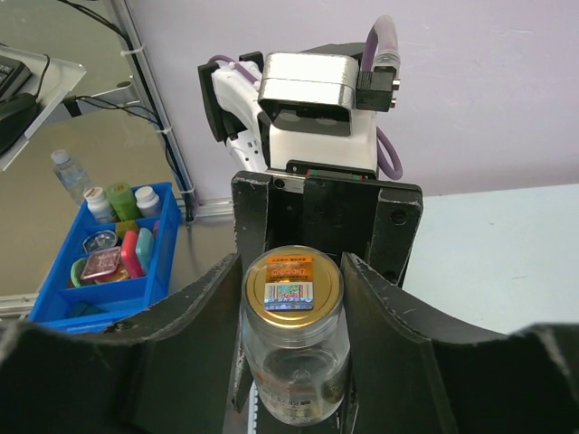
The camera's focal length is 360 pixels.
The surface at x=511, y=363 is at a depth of 3.8 cm.
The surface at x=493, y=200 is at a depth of 79.2 cm.
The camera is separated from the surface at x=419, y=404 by 6.2 cm.
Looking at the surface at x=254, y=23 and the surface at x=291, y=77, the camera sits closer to the surface at x=291, y=77.
